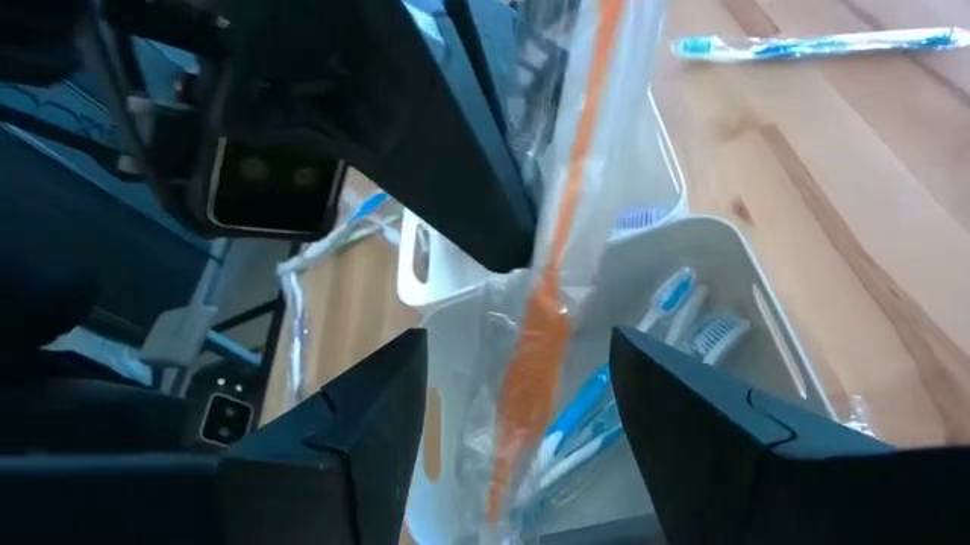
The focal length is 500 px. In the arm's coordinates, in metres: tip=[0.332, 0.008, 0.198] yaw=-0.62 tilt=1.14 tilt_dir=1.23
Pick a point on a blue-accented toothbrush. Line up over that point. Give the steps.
Blue-accented toothbrush: pixel (699, 47)
Where the gripper would land: (721, 535)
Gap right in the image ≈ 0.096 m (measured parallel to the ground, though from here the point appears left of the landing spot)
Gap up in the image ≈ 0.370 m
Image right, in the arm's axes = (cos(yaw), sin(yaw)) = (cos(-0.62), sin(-0.62)) = (0.814, -0.581)
Image up, in the arm's axes = (-sin(yaw), cos(yaw)) = (0.581, 0.814)
Move = gap right × image right + gap up × image up = 0.096 × (0.814, -0.581) + 0.370 × (0.581, 0.814) = (0.293, 0.245) m
Target = tip + move = (0.332, 0.008) + (0.293, 0.245) = (0.625, 0.253) m
Length of the move = √(0.293² + 0.245²) = 0.382 m
Lined up already (within 0.02 m)? 0.382 ≥ 0.02, so no
